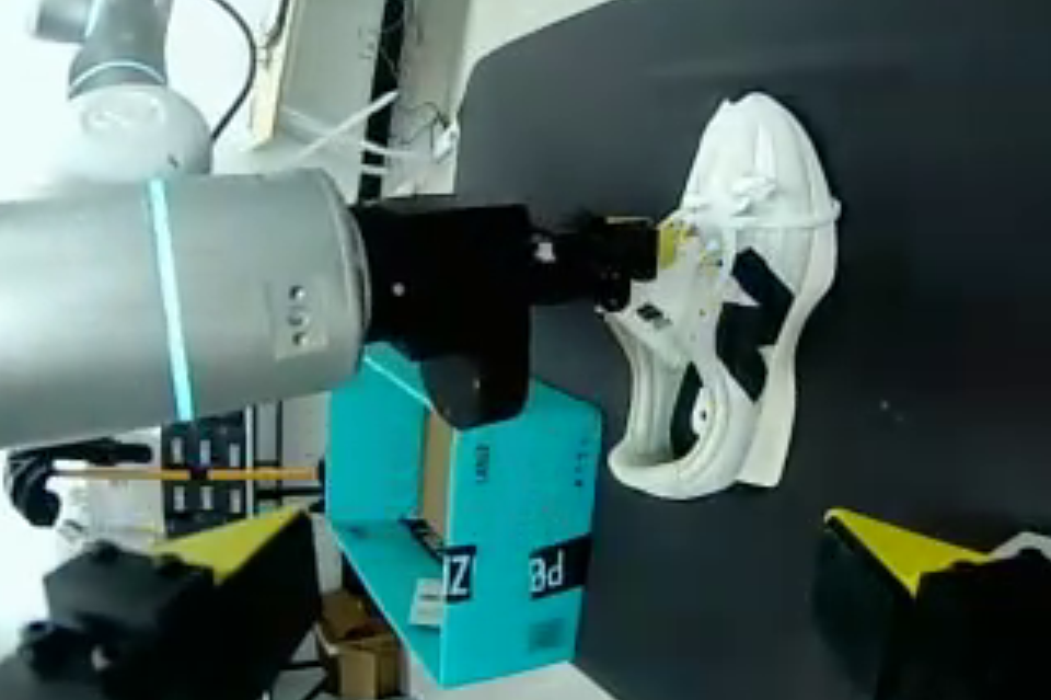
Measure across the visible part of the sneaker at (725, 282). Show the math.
Actual span: about 27.9 cm
Opposite edges: (669, 499), (772, 101)
Span in the image = sqrt((772 - 669)^2 + (499 - 101)^2) = 411 px
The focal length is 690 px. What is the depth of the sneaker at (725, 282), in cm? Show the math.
Depth = focal length * actual span / span in the image = 690 * 27.9 / 411 = 46.8 cm
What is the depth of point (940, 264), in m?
0.381
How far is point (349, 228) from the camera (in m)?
0.262
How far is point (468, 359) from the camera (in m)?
0.314
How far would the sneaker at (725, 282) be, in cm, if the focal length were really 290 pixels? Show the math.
Depth = focal length * actual span / span in the image = 290 * 27.9 / 411 = 19.7 cm
